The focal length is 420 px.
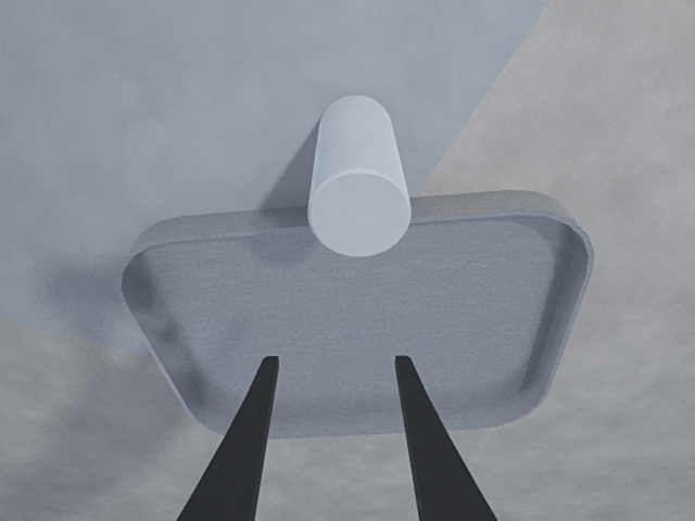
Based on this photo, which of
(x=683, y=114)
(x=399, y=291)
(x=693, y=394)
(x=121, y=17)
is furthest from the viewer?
(x=693, y=394)

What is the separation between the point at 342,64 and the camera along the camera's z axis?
0.691ft

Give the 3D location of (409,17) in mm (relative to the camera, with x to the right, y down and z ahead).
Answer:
(30, -116, 198)

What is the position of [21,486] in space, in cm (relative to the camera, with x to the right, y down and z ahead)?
(-40.3, 28.0, 51.3)

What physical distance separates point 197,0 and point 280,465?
458 mm

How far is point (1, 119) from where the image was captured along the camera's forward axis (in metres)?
0.23

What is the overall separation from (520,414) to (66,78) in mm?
411

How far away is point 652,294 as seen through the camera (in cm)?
31.2

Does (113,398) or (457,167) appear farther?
(113,398)

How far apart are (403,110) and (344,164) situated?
88 millimetres

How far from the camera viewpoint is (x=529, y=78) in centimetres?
21.5

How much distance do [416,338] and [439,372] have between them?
0.05 meters

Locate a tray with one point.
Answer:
(363, 313)

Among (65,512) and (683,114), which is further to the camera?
(65,512)

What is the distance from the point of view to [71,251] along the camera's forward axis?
284 millimetres

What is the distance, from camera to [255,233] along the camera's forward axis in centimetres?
24.7

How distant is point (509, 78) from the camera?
0.707 feet

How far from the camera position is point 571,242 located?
0.28 meters

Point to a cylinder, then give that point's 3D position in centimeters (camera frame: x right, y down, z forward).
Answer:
(357, 180), at (0.4, -2.9, 15.3)
